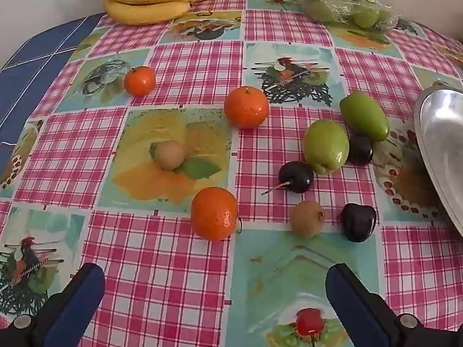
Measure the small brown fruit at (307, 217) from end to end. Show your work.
Physical size ≈ 2.7 cm
Opposite edges: (300, 236), (314, 200)
Apparent size = √((314 - 300)² + (236 - 200)²) = 39 px
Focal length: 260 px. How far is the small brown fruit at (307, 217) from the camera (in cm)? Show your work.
Distance = focal length × physical size / apparent size = 260 × 2.7 / 39 = 18.0 cm
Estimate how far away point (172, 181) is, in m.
0.221
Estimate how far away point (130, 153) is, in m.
0.242
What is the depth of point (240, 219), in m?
0.187
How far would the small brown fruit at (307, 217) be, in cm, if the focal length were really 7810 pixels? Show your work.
Distance = focal length × physical size / apparent size = 7810 × 2.7 / 39 = 540.7 cm
